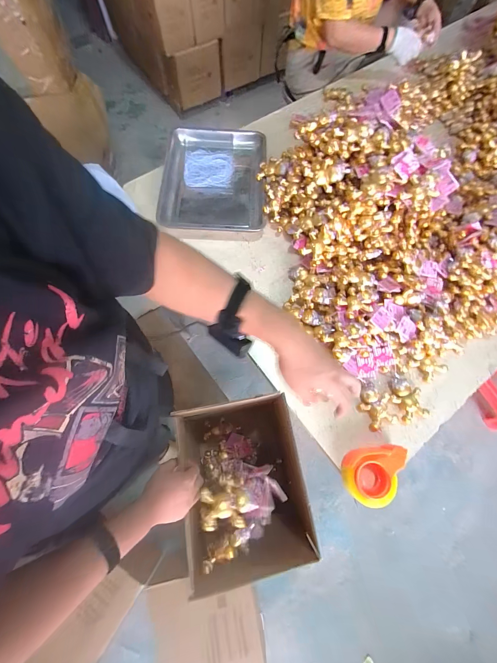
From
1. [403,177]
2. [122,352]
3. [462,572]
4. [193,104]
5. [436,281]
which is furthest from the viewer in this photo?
[193,104]

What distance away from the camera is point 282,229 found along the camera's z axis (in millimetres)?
845

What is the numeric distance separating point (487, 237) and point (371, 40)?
899 mm

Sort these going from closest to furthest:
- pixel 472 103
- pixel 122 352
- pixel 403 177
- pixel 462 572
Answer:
pixel 122 352 → pixel 403 177 → pixel 472 103 → pixel 462 572

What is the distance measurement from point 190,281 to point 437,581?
5.252 ft

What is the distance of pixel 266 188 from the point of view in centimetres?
85.4

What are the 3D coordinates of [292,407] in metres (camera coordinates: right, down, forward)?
(0.117, 0.203, 0.712)

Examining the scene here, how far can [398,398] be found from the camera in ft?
2.285

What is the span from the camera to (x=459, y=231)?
782 millimetres

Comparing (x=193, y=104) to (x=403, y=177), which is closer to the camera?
(x=403, y=177)

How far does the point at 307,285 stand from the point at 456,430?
1164 mm

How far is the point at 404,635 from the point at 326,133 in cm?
180.9

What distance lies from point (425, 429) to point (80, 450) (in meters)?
0.765

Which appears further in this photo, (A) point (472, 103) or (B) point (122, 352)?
(A) point (472, 103)

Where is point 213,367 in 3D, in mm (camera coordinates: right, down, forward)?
(-190, 194, 1446)

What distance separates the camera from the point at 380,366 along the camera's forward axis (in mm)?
733

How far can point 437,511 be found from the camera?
3.971 ft

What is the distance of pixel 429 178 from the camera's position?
0.675 metres

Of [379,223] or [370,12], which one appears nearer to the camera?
[379,223]

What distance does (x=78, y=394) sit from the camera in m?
0.244

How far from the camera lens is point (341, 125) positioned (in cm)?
72.2

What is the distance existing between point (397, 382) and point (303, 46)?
54.97 inches

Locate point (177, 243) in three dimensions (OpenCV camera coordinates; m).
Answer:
(-0.093, -0.114, 0.346)
